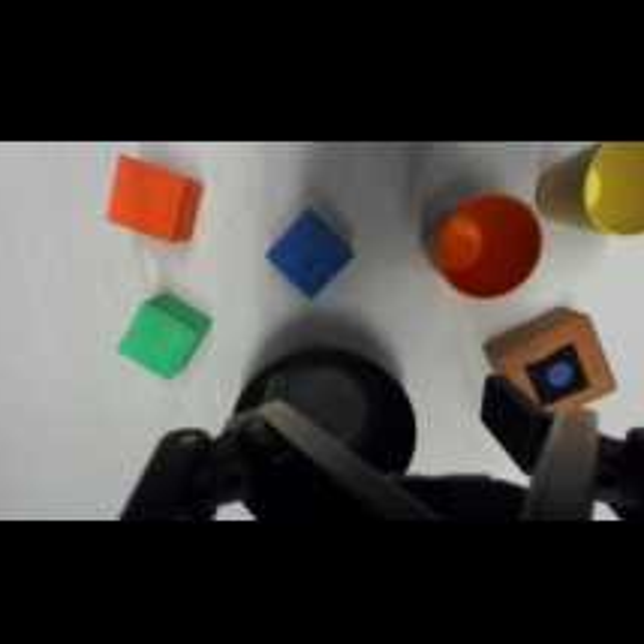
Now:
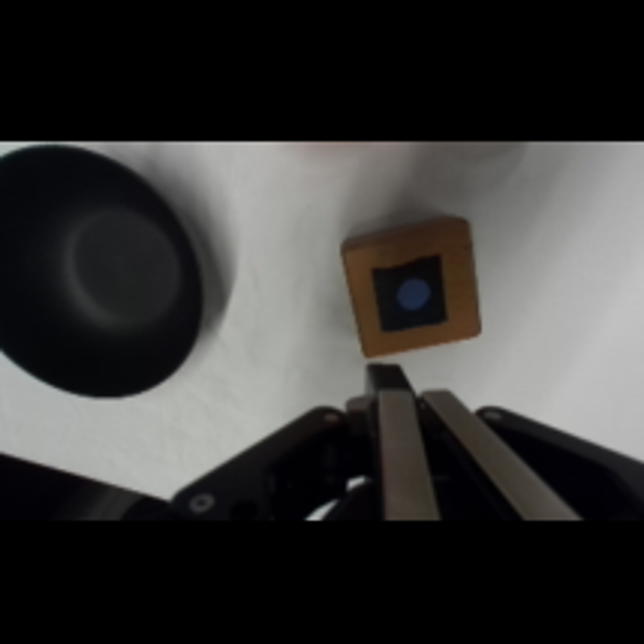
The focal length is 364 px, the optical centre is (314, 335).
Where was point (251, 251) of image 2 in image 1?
[413, 368]
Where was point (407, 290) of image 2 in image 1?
[554, 373]
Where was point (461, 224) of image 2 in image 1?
[584, 317]
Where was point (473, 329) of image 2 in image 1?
[611, 386]
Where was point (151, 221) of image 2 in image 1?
[337, 368]
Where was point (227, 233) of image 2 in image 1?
[393, 361]
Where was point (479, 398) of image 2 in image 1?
[614, 427]
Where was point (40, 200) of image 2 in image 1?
[268, 380]
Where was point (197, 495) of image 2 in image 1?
on the gripper
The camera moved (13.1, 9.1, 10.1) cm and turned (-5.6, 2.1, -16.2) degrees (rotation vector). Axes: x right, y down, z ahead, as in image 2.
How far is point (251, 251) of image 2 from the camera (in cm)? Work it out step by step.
Same point in image 1: (413, 368)
Lens distortion: small
Corrected for the turn = (413, 368) rotated by (5.6, -2.1, 16.2) degrees = (390, 357)
Shift in x = 390 − 251 = 139 px
Pixels from centre = 390 − 314 = 76 px
Depth = (focal length × move right − pixels from centre × move ahead) ÷ shift = (364 × 13.1 − 76 × 10.1) ÷ 139 = (4768.4 − 767.6) ÷ 139 = 4000.8 ÷ 139 = 28.8 cm
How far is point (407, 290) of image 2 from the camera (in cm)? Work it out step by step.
Same point in image 1: (554, 373)
Lens distortion: small
Corrected for the turn = (554, 373) rotated by (5.6, -2.1, 16.2) degrees = (518, 398)
Shift in x = 518 − 407 = 111 px
Pixels from centre = 518 − 314 = 204 px
Depth = (focal length × move right − pixels from centre × move ahead) ÷ shift = (364 × 13.1 − 204 × 10.1) ÷ 111 = (4768.4 − 2060.4) ÷ 111 = 2708 ÷ 111 = 24.4 cm
